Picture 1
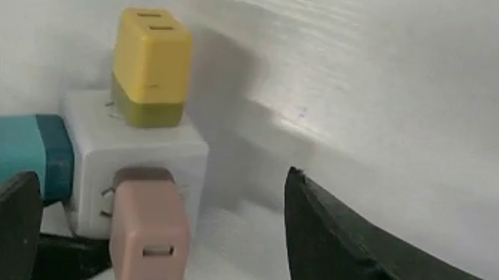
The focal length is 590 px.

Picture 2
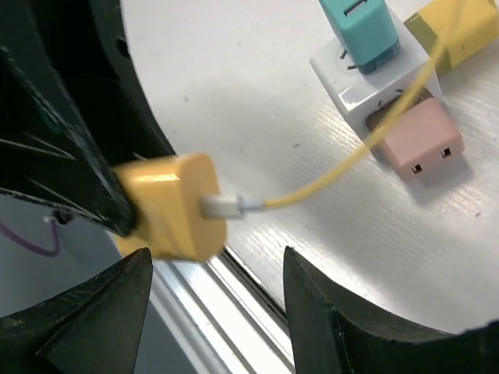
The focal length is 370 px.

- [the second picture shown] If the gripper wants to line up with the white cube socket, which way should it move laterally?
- Right.
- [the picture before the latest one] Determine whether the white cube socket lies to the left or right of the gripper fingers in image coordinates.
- Left.
